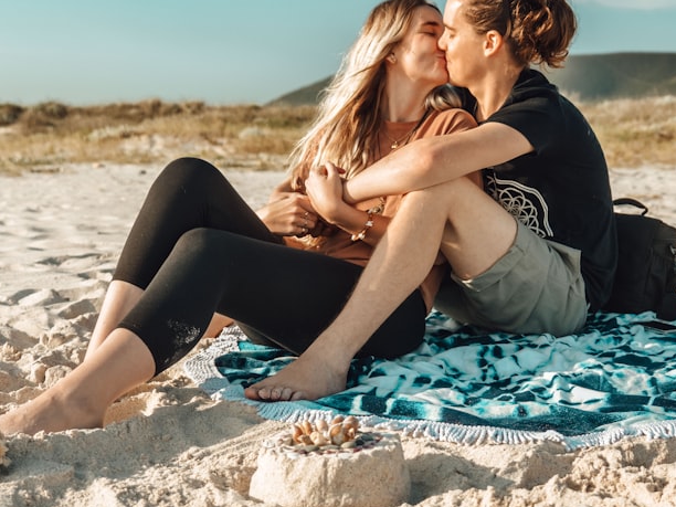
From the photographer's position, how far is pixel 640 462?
249 cm

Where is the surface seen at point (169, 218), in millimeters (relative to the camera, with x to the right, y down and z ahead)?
(-552, -116, 3177)

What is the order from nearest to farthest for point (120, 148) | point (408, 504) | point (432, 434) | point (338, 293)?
point (408, 504)
point (432, 434)
point (338, 293)
point (120, 148)

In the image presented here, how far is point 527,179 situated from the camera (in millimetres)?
3343

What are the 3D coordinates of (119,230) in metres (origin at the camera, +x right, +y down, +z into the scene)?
(-1.55, -0.16, 6.90)

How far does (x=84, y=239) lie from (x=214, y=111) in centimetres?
1752

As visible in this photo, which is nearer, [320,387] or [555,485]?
[555,485]

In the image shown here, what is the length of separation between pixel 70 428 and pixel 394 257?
109 cm

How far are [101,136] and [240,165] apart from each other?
245 inches

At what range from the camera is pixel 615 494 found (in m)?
2.28

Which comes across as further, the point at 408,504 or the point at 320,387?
the point at 320,387

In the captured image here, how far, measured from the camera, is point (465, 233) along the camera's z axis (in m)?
3.13

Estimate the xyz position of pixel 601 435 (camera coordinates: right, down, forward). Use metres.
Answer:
(0.72, 0.50, 2.60)

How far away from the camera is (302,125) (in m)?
21.4

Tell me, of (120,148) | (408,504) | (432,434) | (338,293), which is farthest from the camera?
(120,148)

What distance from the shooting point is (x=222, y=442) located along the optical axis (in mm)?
2670

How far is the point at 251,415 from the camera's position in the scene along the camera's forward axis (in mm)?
2826

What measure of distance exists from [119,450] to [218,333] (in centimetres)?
100

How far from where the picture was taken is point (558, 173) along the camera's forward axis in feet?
10.9

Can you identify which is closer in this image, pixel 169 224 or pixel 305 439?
pixel 305 439

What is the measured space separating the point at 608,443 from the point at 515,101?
1.26 metres

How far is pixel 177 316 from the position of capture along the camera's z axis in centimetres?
275

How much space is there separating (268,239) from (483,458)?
4.31ft
